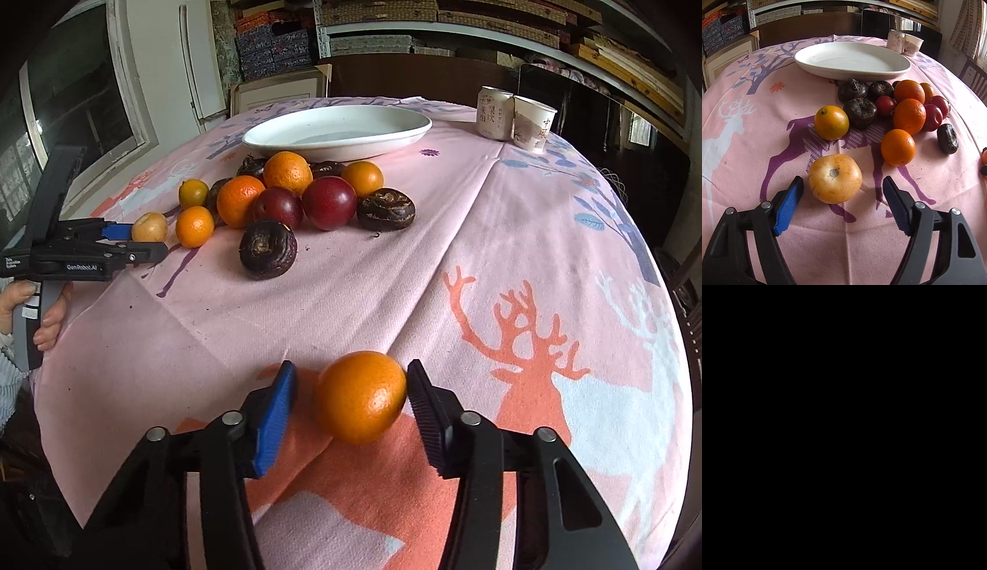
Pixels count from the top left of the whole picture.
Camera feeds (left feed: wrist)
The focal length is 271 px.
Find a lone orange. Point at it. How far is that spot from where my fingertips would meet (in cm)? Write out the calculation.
Where the fingertips would meet: pixel (356, 373), depth ≈ 12.9 cm
Lone orange: pixel (359, 397), depth ≈ 9.2 cm
Ahead = object depth - fingertip depth = 9.2 - 12.9 = -3.7 cm
Right of the fingertips ≈ 0.1 cm
Down from the fingertips ≈ -0.1 cm
Distance = sqrt(ahead^2 + right^2 + down^2) = sqrt((-3.7)^2 + 0.1^2 + (-0.1)^2) = 3.7 cm
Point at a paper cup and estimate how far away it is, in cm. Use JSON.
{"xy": [532, 122], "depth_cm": 27.2}
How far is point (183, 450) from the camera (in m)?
0.061
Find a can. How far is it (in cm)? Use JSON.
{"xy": [493, 111], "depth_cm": 30.7}
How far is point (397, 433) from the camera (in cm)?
10.6
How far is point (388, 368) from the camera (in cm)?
10.2
